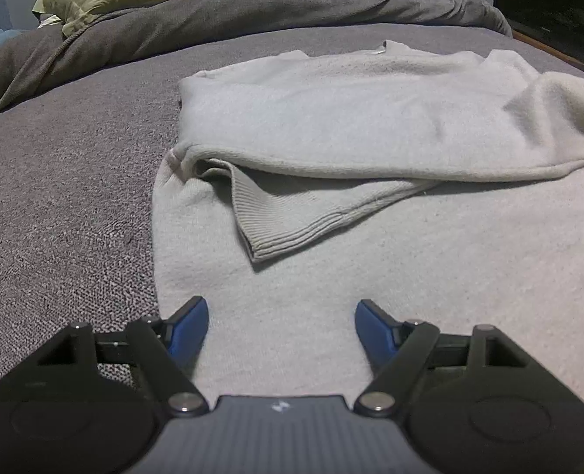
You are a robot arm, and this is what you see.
Q: Is distance camera to the bed at (33, 209) smaller than 40 centimeters? Return a boolean.
A: true
Q: Is distance camera to the point at (362, 216) smaller than 30 centimeters? Return a boolean.
A: true
Q: Is distance camera to the point at (217, 51) smaller than 70 centimeters? Return a boolean.
A: true
